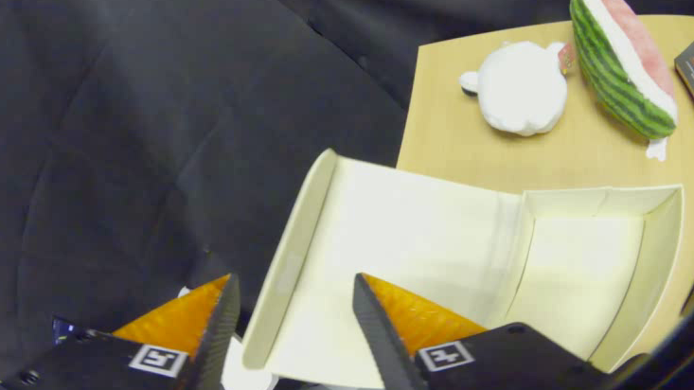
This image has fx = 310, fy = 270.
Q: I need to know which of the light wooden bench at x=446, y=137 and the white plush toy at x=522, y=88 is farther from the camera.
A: the light wooden bench
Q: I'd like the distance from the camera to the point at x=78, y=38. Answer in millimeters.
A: approx. 384 millimeters
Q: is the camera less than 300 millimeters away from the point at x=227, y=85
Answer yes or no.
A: no
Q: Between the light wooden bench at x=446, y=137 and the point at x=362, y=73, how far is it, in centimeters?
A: approx. 50.7 centimeters
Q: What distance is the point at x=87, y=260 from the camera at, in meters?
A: approx. 0.606 meters
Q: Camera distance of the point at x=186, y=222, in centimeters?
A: approx. 77.9 centimeters
